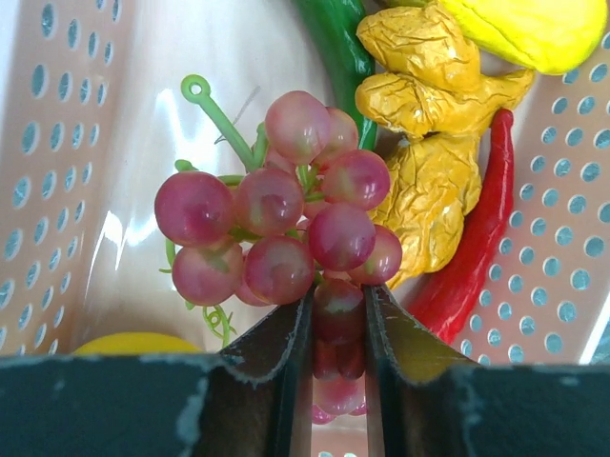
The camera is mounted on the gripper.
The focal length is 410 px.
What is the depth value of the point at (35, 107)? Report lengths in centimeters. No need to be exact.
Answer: 11
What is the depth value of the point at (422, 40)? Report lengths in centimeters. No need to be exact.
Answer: 15
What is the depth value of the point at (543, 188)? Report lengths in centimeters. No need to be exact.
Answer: 19
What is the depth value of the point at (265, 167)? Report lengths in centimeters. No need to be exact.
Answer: 13
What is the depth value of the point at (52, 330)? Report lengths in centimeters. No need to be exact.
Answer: 17
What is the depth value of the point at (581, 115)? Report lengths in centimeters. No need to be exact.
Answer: 17
